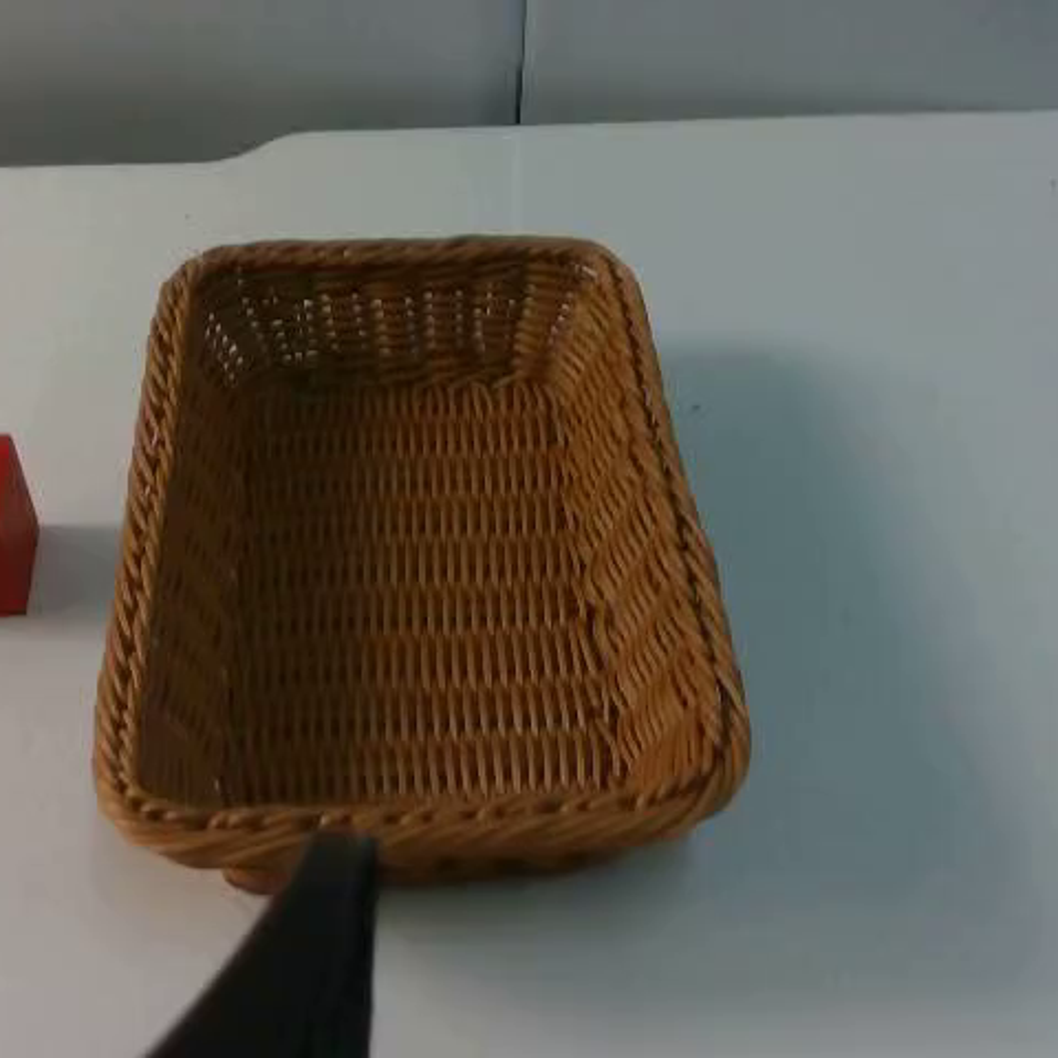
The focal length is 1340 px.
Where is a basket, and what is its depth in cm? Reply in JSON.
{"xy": [419, 618], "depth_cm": 51.6}
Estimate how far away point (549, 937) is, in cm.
42.9
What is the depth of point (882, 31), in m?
0.786
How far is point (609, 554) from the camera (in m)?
0.510
